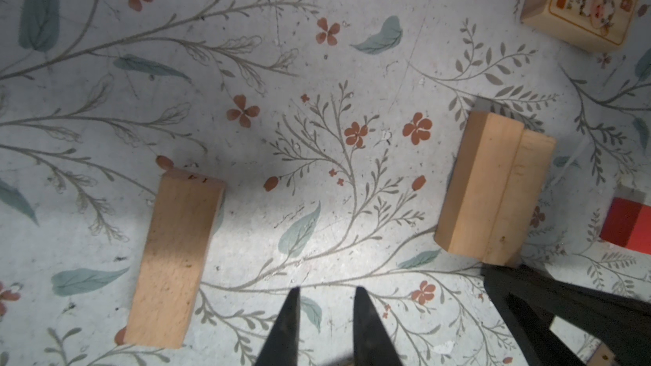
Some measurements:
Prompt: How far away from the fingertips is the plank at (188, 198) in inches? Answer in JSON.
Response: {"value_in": 2.8}

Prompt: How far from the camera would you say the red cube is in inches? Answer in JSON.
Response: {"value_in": 6.8}

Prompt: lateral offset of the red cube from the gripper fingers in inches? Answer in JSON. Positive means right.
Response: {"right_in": 8.1}

